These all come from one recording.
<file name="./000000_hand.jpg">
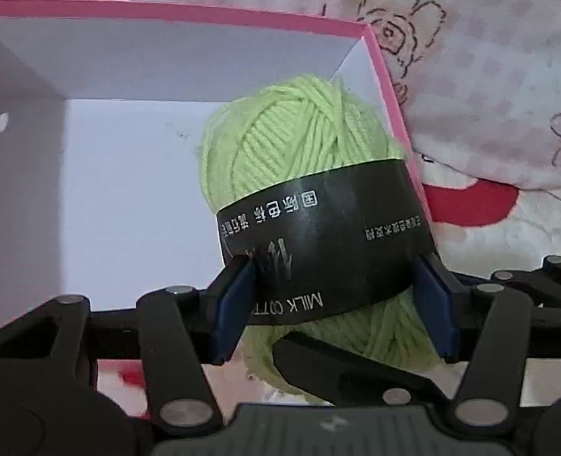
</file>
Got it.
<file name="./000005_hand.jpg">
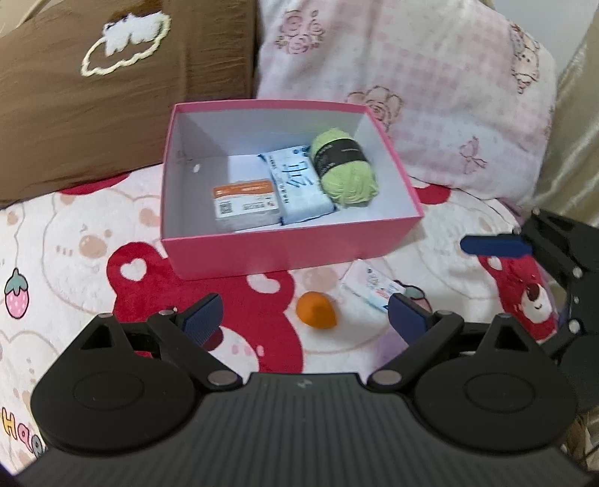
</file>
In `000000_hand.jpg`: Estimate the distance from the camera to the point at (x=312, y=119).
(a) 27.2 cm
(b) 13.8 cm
b
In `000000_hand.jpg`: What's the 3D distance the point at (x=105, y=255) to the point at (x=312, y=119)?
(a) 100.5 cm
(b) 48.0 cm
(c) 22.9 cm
c
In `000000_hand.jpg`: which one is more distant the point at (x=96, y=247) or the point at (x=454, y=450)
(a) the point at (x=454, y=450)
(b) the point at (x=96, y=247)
b
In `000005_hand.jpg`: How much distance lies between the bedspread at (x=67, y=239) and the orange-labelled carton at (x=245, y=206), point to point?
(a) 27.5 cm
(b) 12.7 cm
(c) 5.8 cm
a
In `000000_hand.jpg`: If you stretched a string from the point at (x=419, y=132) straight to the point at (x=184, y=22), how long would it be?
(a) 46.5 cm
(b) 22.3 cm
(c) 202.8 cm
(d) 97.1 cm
b
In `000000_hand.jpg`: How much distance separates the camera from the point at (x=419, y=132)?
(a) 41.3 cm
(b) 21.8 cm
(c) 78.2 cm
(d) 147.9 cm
a
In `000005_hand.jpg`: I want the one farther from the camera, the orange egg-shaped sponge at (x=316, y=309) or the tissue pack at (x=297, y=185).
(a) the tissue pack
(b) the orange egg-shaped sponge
a
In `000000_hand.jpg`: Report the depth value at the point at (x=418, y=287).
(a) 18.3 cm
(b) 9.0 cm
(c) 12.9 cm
c
